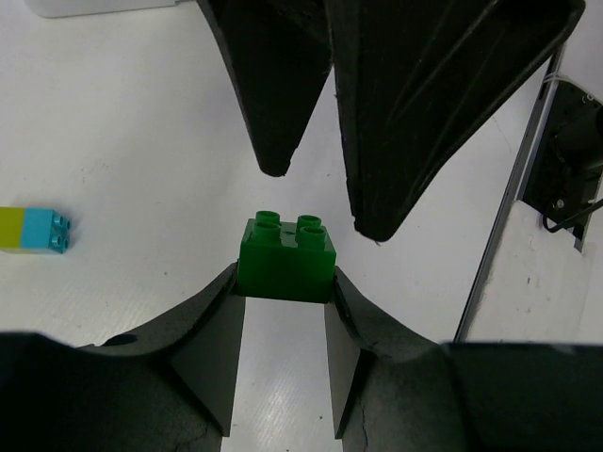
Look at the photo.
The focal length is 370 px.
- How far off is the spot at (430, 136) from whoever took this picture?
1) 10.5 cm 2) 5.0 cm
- 1
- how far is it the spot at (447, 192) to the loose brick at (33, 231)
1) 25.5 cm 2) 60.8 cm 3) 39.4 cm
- 3
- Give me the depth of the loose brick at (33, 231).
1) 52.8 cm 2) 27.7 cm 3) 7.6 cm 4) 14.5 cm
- 2
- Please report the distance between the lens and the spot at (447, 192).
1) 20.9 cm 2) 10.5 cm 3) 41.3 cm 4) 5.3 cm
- 3
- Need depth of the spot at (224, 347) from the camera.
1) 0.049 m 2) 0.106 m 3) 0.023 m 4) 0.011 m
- 2
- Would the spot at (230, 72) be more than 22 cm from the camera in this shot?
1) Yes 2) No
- 2
